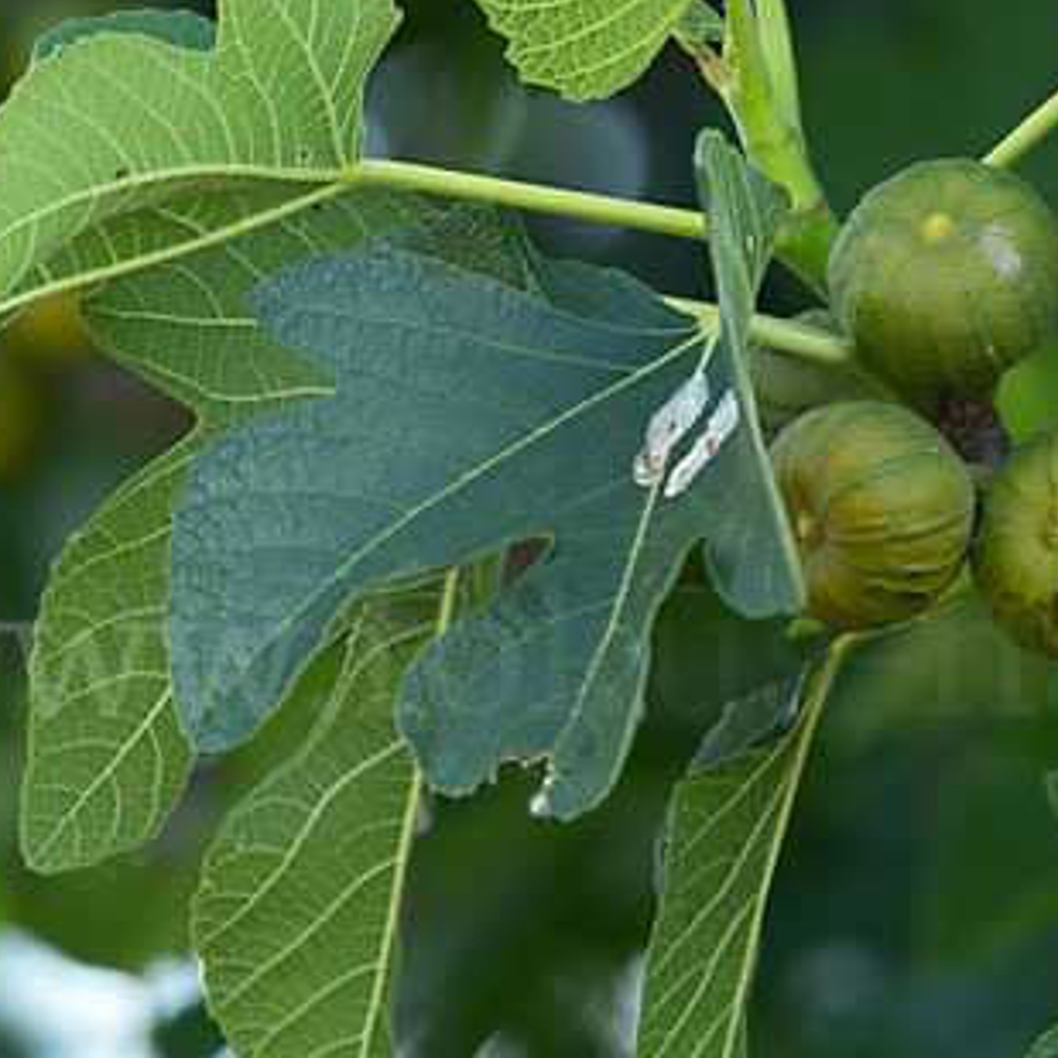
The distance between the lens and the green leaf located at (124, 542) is 66.8 centimetres.
